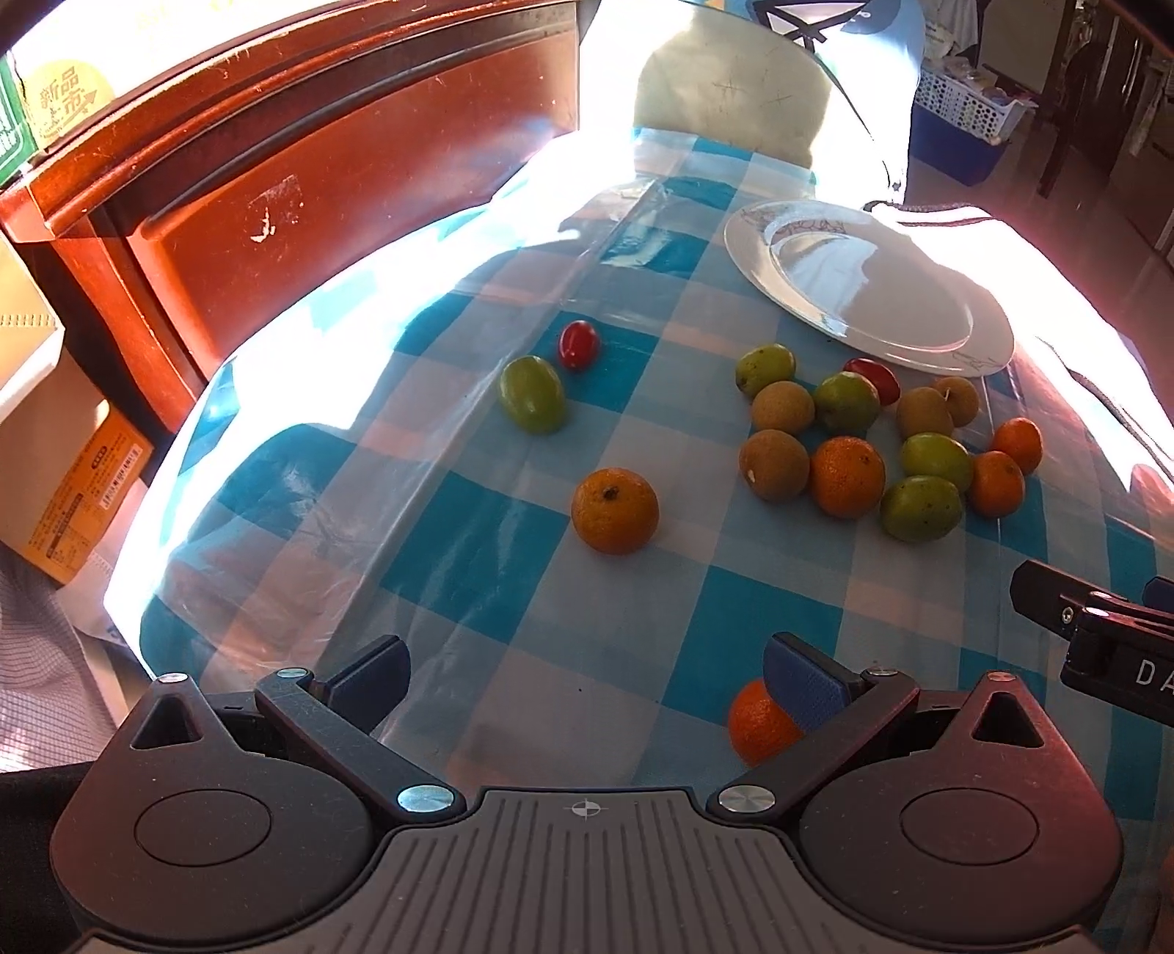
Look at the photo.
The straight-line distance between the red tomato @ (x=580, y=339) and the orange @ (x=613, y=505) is 0.10 metres.
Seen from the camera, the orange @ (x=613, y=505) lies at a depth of 0.19 metres.
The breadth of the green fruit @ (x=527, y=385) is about 0.03 metres.
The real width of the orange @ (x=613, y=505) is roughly 0.03 metres.
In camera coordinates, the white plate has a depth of 0.30 metres.
